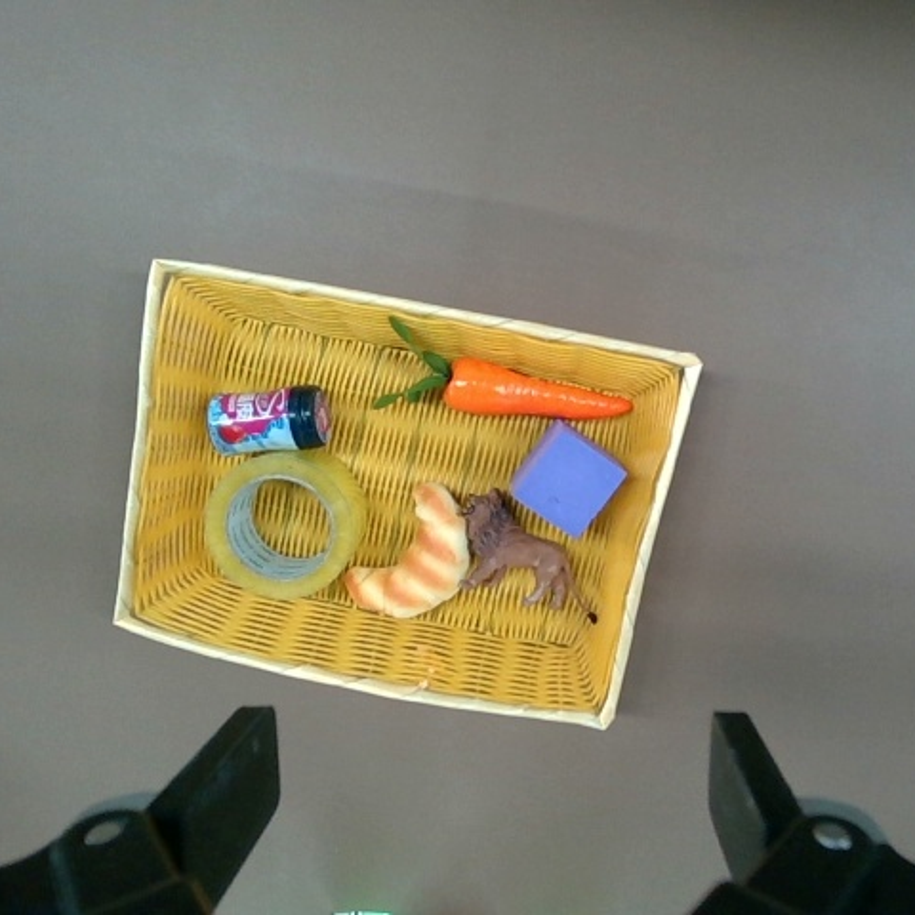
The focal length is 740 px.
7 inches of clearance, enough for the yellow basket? no
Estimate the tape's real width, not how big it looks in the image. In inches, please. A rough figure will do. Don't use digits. five inches
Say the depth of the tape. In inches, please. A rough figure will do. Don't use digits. twenty-two inches
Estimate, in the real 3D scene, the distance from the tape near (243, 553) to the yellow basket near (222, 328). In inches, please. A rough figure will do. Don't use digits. seven inches
